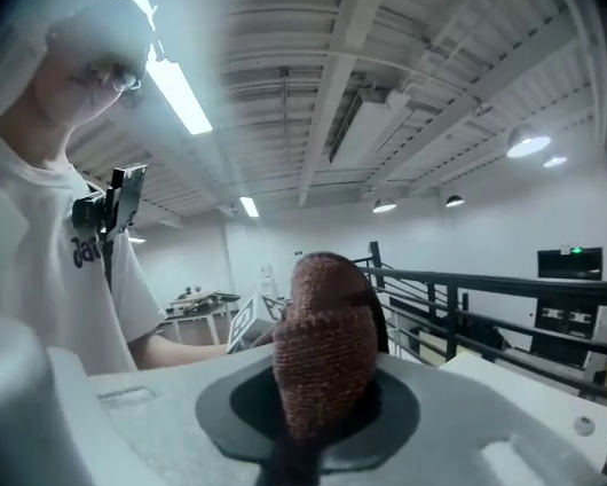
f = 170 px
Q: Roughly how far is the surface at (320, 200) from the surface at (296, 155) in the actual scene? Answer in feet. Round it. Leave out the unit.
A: 7
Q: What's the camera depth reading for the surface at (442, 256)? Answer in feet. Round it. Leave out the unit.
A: 17
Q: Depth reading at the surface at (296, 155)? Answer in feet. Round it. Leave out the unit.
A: 10
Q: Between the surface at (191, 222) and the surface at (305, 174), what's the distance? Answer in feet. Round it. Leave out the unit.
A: 12
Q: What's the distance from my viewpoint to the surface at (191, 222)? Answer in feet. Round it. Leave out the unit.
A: 15
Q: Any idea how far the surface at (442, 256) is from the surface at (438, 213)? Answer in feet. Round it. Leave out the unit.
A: 5
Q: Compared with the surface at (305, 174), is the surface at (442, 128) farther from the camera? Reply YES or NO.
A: NO
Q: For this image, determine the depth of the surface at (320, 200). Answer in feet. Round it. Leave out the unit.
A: 16
